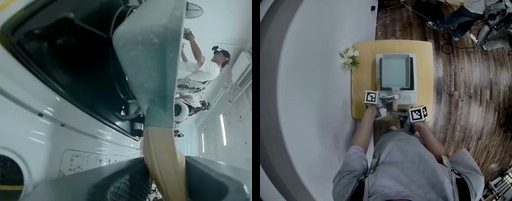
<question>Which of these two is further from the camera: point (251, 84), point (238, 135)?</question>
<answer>Point (238, 135).</answer>
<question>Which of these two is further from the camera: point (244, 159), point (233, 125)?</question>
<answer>Point (233, 125).</answer>
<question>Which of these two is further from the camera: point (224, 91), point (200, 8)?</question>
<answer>Point (224, 91).</answer>
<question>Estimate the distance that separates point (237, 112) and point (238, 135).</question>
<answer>~0.89 m.</answer>
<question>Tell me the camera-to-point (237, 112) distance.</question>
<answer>~2.71 m.</answer>
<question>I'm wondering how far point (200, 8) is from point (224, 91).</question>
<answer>~2.86 m.</answer>
